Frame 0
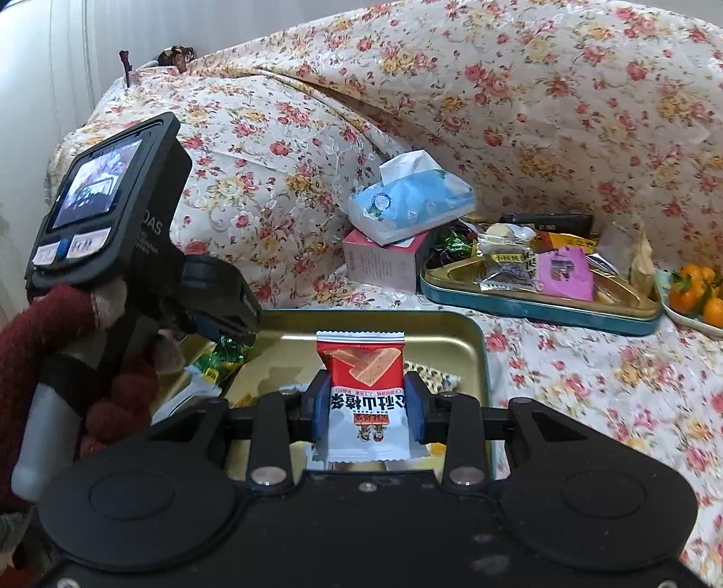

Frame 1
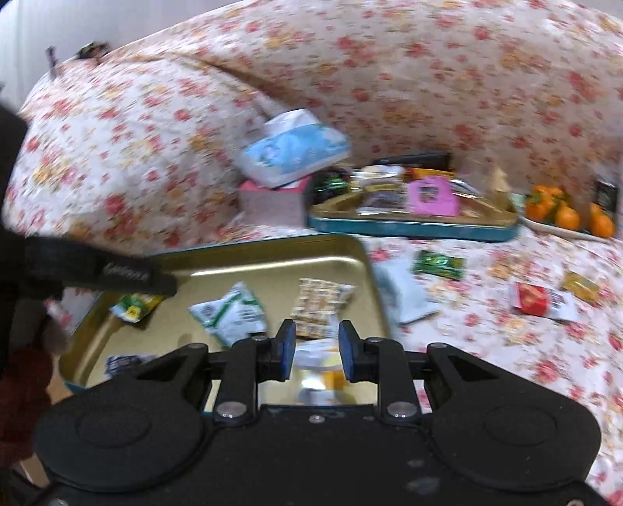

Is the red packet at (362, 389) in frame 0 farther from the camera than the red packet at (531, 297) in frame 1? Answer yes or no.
no
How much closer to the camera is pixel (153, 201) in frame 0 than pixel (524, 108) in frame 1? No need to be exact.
20 centimetres
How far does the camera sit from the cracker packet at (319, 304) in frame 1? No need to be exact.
25 centimetres
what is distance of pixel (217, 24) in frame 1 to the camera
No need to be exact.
40 centimetres
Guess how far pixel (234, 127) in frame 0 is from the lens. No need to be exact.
37 centimetres
